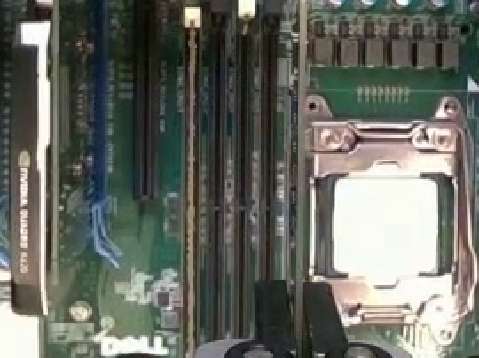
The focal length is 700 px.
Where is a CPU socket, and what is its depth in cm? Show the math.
Location: (392, 192)
Opposite edges: (388, 122), (394, 324)
Size in pixels = sqrt((394 - 388)^2 + (324 - 122)^2) = 202 px
Physical size: about 8.2 cm
Depth = focal length * physical size / size in pixels = 700 * 8.2 / 202 = 28.4 cm
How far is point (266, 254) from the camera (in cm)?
28.0
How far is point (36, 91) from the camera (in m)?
0.207
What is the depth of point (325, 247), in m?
0.280
